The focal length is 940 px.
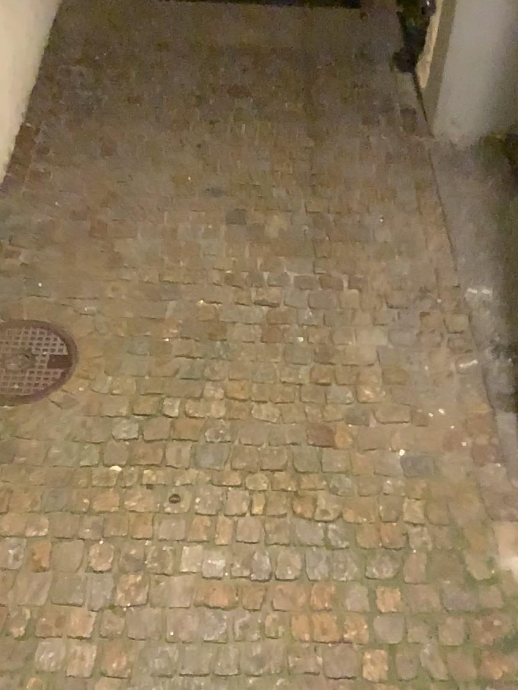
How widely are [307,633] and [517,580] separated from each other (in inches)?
17.8

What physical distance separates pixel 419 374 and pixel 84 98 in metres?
1.64

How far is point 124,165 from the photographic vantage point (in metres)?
2.99

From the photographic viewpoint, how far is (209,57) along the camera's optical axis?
351 centimetres

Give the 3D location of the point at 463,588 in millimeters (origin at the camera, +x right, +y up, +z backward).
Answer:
(422, -503, -1942)

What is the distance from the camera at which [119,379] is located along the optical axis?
2.36m

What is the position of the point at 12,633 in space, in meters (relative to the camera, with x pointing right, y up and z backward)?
(-0.49, -0.57, -1.86)

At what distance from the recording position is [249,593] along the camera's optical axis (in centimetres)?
194

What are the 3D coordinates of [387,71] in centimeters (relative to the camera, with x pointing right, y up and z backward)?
(47, 100, -345)

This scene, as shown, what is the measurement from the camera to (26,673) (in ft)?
5.92

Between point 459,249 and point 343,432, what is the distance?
2.53 feet

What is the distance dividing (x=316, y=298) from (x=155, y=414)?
585 millimetres

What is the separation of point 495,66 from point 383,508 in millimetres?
1510

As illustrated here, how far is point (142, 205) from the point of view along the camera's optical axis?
2853mm

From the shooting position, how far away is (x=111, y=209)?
2.83 metres

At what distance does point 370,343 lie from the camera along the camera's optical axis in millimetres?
2455

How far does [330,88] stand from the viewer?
3.35 meters

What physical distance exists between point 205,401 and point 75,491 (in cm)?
39
